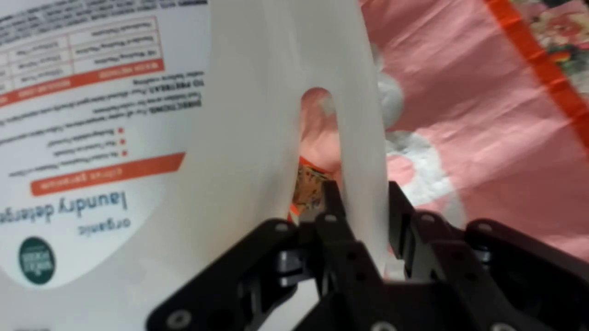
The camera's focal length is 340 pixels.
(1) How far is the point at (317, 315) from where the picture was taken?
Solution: 8.5 cm
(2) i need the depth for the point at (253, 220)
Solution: 15.2 cm
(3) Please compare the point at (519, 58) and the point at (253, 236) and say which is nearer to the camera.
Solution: the point at (253, 236)
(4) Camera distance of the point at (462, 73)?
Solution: 20.0 cm
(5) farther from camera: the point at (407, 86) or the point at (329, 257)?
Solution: the point at (407, 86)
